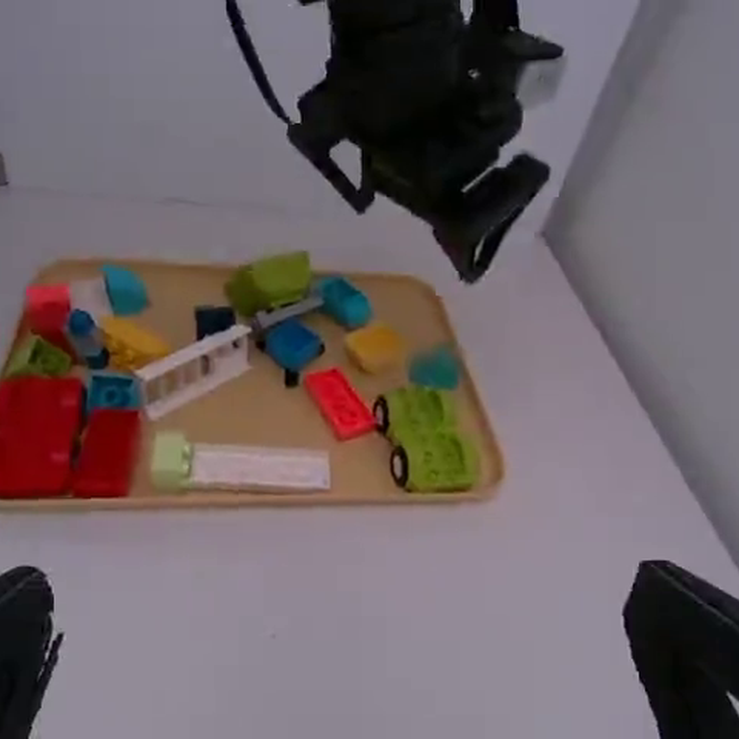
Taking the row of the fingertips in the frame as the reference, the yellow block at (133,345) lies above it.
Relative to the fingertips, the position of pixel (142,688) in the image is lower.
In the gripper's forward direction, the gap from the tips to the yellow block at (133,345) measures 0.352 metres.
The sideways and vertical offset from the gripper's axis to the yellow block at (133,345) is 0.159 metres left and 0.106 metres down.
